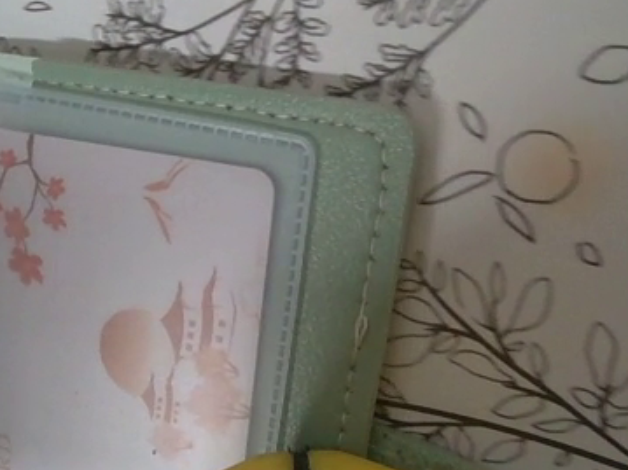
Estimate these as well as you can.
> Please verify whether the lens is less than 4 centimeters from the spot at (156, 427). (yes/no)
No
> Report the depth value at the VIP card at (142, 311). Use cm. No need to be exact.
10 centimeters
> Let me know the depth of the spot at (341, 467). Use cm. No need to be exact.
8 centimeters
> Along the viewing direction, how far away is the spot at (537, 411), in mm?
86 millimeters
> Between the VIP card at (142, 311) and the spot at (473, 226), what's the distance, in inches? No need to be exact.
2 inches
